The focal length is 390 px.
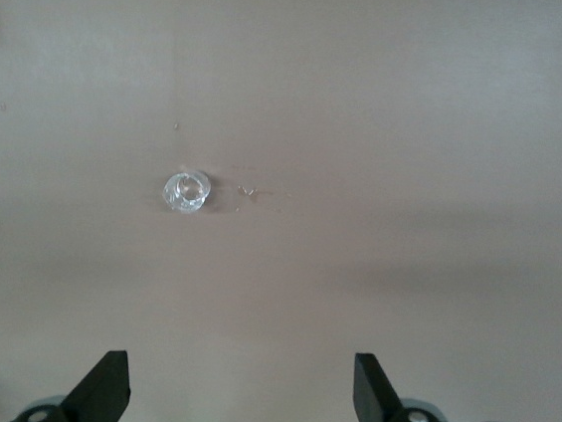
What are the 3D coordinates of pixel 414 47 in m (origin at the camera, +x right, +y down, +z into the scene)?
(0.164, -0.201, 0.481)

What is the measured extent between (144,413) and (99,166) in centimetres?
40.2

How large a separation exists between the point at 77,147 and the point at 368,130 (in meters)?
0.388

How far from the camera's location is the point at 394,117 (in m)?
0.501

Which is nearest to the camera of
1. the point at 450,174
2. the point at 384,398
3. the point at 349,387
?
the point at 384,398

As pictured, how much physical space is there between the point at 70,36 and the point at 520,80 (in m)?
0.567

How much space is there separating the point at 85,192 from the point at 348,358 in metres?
0.455

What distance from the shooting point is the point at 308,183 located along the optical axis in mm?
521

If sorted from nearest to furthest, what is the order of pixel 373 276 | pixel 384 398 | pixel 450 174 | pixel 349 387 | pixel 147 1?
pixel 384 398 → pixel 147 1 → pixel 450 174 → pixel 373 276 → pixel 349 387

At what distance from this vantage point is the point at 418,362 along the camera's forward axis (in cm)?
58.6

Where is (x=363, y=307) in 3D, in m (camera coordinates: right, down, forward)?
(0.121, 0.141, 0.564)

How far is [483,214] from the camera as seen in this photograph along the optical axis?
1.744ft

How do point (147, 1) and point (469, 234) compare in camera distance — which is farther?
point (469, 234)

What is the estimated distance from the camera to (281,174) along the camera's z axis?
518 millimetres

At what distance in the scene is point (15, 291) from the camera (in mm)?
558

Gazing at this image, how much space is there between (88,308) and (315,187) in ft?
1.258

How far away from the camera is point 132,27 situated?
47.5 cm

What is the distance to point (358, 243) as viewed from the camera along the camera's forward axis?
0.541m

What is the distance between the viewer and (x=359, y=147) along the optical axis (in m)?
0.510

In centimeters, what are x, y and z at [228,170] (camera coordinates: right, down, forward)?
(-7.1, -5.4, 51.7)

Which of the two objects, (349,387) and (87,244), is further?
(349,387)

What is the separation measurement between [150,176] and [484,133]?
444mm

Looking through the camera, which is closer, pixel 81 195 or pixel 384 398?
pixel 384 398
